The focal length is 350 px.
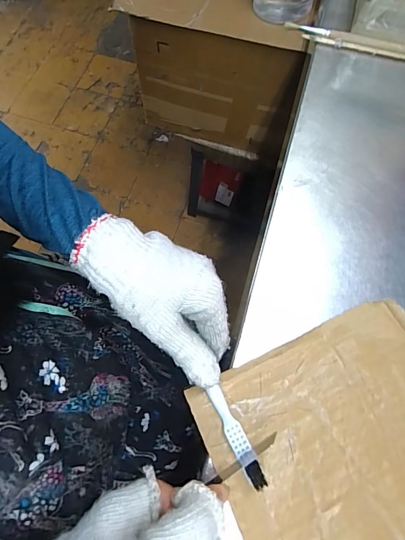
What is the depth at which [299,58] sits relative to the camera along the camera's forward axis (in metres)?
0.508

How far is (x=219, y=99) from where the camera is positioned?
657 mm

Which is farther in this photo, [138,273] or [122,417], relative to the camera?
[122,417]

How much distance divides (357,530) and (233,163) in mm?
710

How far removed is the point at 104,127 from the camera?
1.298 metres

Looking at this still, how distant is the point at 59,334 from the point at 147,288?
0.135 meters

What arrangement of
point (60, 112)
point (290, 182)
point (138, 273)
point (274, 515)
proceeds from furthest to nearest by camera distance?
point (60, 112)
point (290, 182)
point (274, 515)
point (138, 273)

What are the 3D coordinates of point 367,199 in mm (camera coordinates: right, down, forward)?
(155, -70, 348)

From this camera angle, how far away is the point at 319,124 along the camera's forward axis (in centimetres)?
37.1

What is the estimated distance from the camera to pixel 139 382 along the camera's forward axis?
387 mm

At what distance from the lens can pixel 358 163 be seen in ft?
1.188

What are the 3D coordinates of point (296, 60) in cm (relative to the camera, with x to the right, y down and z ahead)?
(14.3, -32.4, 51.4)

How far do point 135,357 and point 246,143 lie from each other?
0.558 m

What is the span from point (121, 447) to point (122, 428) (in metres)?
0.015

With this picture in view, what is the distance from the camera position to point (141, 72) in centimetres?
65.4

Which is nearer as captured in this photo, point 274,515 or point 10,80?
point 274,515

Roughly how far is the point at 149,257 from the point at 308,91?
279mm

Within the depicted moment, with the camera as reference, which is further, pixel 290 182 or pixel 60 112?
pixel 60 112

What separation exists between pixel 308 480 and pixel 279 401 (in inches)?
1.92

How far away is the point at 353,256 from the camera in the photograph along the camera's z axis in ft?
1.078

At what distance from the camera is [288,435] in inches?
11.07

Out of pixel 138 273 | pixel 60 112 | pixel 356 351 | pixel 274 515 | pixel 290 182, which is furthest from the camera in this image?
pixel 60 112

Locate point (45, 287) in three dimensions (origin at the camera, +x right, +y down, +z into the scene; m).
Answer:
(-0.154, 0.016, 0.333)
